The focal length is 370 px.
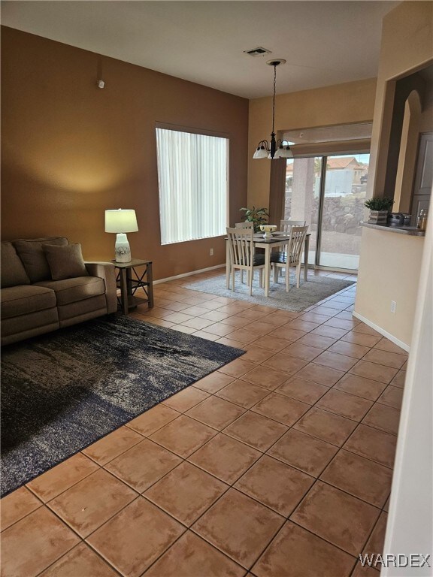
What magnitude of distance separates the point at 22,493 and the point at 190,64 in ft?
16.1

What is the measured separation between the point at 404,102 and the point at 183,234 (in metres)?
3.47

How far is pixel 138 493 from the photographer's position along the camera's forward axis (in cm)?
179

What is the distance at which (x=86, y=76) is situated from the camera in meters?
4.36

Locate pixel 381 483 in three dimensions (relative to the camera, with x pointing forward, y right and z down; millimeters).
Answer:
(1838, 810, 957)

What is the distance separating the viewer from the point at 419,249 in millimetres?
3146

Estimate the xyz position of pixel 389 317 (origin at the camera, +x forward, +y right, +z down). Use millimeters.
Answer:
(3611, 1671, 279)

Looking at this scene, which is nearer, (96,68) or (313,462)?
(313,462)

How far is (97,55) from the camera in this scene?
14.5 feet

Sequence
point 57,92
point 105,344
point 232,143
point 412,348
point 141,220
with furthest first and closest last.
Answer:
point 232,143 > point 141,220 > point 57,92 > point 105,344 > point 412,348

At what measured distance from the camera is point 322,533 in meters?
1.58

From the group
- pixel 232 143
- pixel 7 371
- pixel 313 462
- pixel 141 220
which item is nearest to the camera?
pixel 313 462

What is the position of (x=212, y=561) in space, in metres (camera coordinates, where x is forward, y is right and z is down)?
(1.46, -0.02, 1.07)

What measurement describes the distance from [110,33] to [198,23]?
939 mm

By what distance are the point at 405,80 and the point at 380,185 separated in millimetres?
1064

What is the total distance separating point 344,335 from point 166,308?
208cm

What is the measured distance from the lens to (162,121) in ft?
17.4

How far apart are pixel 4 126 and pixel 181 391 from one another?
3211 millimetres

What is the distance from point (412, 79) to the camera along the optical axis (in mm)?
3906

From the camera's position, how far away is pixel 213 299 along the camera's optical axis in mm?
4918

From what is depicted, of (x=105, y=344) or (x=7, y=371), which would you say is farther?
(x=105, y=344)

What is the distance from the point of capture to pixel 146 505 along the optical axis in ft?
5.65

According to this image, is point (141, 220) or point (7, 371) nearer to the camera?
point (7, 371)
